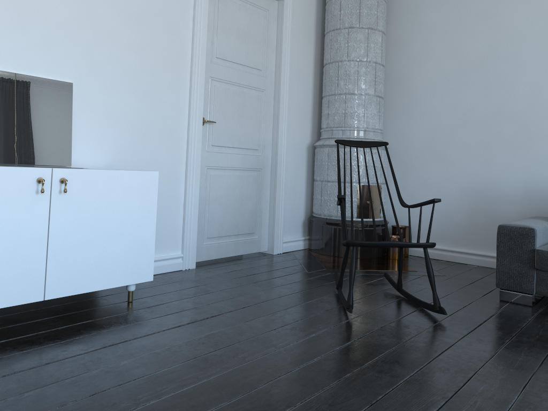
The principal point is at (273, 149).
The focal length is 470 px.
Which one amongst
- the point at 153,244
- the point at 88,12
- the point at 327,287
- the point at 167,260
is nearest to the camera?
the point at 153,244

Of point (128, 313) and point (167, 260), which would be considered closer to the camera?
point (128, 313)

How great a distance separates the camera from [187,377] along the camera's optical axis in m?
1.72

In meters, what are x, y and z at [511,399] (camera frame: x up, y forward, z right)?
(-0.87, 1.64, 0.83)

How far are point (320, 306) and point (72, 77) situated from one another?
6.56ft

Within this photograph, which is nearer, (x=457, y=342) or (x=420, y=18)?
(x=457, y=342)

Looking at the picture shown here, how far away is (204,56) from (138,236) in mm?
1605

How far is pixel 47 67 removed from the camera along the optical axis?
8.97 ft

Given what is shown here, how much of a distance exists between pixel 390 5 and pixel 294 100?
146 centimetres

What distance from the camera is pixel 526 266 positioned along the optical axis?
288 centimetres

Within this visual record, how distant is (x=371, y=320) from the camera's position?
2.47 m

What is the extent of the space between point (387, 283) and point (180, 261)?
149cm

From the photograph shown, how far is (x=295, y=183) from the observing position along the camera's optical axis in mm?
4557

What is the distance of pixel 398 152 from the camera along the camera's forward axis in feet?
15.4

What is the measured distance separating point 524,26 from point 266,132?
2407 millimetres

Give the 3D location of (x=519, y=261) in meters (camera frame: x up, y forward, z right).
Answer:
(-0.69, 2.91, 1.52)

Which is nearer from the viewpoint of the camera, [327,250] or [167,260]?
[167,260]

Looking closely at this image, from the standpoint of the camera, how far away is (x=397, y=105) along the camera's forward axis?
474 centimetres

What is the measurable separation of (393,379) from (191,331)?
0.93 m

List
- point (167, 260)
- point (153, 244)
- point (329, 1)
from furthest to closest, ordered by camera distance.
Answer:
point (329, 1), point (167, 260), point (153, 244)

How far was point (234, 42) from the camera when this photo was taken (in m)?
3.98

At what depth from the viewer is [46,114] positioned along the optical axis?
271cm

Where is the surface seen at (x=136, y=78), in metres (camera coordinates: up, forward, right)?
(0.48, 3.19, -0.93)
